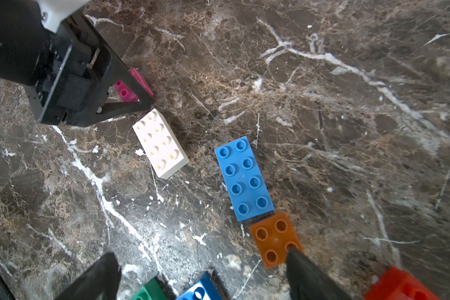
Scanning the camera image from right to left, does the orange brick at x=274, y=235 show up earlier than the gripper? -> Yes
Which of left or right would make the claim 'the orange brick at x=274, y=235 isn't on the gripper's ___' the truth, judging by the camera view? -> Left
